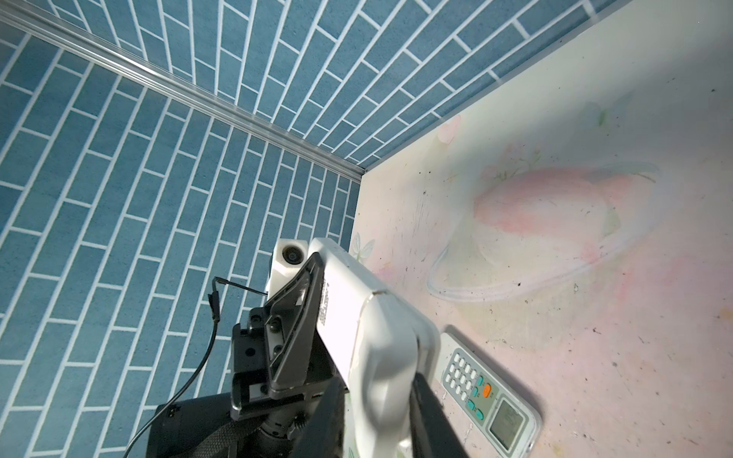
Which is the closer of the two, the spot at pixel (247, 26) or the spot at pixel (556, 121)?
the spot at pixel (556, 121)
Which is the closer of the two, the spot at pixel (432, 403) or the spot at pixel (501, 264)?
the spot at pixel (432, 403)
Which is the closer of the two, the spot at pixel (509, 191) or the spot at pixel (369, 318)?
the spot at pixel (369, 318)
